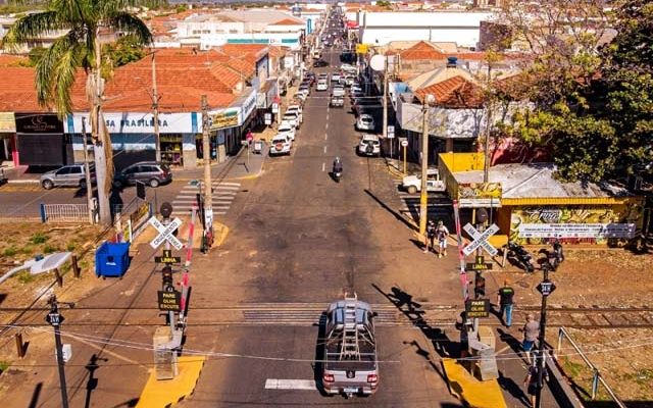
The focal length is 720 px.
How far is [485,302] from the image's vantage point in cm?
2011

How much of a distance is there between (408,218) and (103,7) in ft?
56.5

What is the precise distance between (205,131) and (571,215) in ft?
53.2

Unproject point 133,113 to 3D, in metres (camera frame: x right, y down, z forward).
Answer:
(-12.04, -5.62, 44.94)

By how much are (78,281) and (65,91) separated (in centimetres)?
891

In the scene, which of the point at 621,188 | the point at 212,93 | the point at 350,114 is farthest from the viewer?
the point at 350,114

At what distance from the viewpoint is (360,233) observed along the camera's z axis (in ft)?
109

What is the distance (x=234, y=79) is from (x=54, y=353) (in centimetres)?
3833

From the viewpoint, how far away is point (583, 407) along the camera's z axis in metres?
18.7

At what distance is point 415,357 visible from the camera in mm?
21594

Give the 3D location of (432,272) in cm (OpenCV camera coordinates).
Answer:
(416, 271, 2844)

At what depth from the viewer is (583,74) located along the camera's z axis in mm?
34312

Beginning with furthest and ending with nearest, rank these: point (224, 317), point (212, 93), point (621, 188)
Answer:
point (212, 93), point (621, 188), point (224, 317)

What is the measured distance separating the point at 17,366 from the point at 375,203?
21.2 meters

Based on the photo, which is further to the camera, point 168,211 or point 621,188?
point 621,188

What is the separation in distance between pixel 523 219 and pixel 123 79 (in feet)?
116

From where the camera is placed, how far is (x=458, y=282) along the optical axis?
2748 centimetres

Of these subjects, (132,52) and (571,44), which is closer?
(571,44)

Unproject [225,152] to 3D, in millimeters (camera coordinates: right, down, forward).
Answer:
(-6883, -3529, 49406)

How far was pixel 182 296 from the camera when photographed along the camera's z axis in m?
21.7

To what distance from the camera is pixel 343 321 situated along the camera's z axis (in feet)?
67.2

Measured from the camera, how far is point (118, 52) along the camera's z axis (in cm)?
7512

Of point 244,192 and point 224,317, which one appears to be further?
point 244,192
